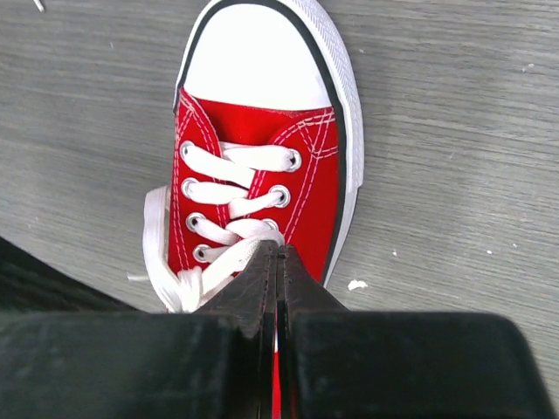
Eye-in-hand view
Prompt: Which is at less depth: the spot at pixel <34, 363> or the spot at pixel <520, 188>?
A. the spot at pixel <520, 188> B. the spot at pixel <34, 363>
Response: B.

Prompt: Is the gap between the camera and the spot at pixel <487, 278> smaller than 0.08 meters?
A. No B. Yes
Response: A.

Prompt: The spot at pixel <347, 97> vs the spot at pixel <155, 355>, which is nearer the lens?
A. the spot at pixel <347, 97> B. the spot at pixel <155, 355>
Response: B.

Prompt: How far does the spot at pixel <515, 90> lie from the point of view of this shot?
A. 0.077 meters B. 0.166 meters
Response: B.

Prompt: i need the depth for the spot at pixel <405, 79>
A. 0.178 meters B. 0.320 meters C. 0.055 meters D. 0.099 meters
Response: A.

Prompt: How far is the spot at pixel <347, 97> away from the spot at pixel <487, 278>?
A. 0.115 meters B. 0.305 meters C. 0.188 meters
Response: A.

